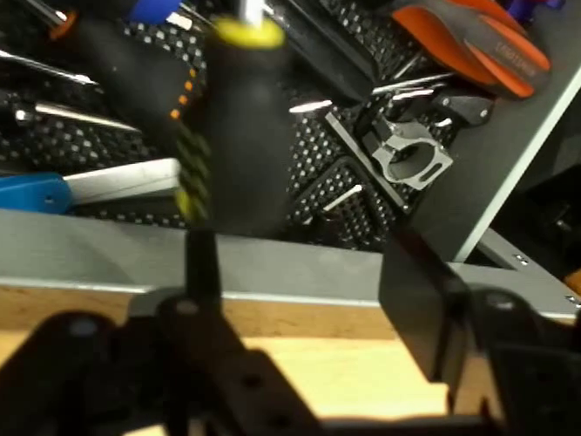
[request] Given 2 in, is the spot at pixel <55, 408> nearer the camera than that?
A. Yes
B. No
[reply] B
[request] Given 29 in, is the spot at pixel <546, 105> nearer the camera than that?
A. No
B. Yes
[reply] B
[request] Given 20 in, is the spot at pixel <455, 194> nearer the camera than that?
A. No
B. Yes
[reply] B
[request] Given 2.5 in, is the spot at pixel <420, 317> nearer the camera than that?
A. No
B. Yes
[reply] A
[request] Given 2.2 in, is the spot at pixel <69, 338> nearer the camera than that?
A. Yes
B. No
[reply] B
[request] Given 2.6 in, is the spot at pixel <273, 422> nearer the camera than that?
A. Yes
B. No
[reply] B
